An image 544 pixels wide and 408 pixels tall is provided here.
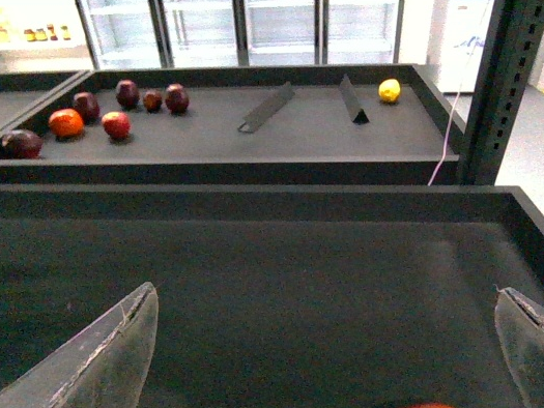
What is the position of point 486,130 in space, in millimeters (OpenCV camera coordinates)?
(393, -134, 735)

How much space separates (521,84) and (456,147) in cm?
27.5

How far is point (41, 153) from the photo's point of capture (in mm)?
1108

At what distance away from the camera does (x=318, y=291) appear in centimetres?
64.7

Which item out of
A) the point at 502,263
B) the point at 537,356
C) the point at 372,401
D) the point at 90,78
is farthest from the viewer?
the point at 90,78

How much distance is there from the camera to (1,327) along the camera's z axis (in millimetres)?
609

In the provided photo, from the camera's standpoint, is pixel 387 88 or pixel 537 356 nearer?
pixel 537 356

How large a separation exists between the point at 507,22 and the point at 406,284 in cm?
44.9

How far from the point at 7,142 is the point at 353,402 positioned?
1.014m

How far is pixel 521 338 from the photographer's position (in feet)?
0.282

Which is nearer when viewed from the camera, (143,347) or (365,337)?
(143,347)

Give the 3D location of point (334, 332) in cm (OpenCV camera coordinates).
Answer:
(8.8, 18.2, 57.7)

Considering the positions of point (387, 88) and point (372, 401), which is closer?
point (372, 401)

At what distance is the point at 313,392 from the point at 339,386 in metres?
0.033

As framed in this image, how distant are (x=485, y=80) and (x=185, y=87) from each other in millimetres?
1109

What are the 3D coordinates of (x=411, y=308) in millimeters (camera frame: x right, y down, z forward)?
(210, 157, 607)

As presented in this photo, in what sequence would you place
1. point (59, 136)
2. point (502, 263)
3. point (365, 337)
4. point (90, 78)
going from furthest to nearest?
point (90, 78) > point (59, 136) > point (502, 263) > point (365, 337)

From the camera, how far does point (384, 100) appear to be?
1.375 metres

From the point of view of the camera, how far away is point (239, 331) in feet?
1.924

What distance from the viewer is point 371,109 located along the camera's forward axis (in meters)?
1.319

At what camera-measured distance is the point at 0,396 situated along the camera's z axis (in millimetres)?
65

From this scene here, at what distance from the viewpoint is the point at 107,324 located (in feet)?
0.270

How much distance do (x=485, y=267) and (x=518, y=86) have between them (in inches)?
12.25
